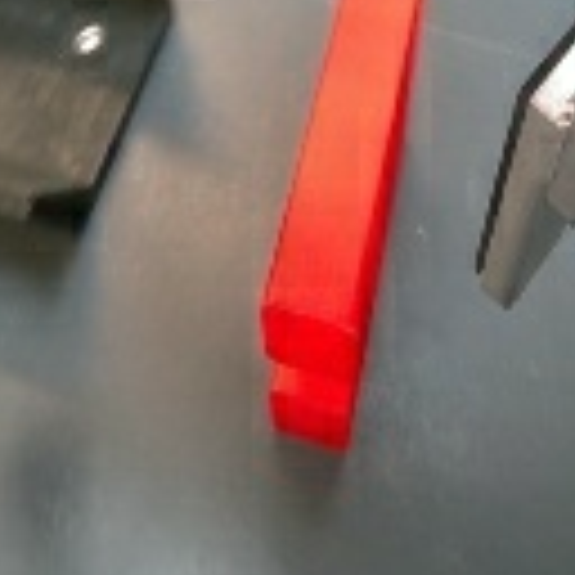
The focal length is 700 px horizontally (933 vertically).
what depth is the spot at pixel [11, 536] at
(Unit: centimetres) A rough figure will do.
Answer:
roughly 22 cm
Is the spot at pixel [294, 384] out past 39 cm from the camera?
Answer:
no
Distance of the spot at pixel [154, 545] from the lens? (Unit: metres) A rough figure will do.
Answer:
roughly 0.21 m
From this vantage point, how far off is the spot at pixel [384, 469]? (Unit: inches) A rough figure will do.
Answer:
roughly 9 in
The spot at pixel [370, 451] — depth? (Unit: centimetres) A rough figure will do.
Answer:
roughly 22 cm
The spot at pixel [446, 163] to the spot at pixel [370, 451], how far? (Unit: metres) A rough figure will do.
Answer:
roughly 0.09 m
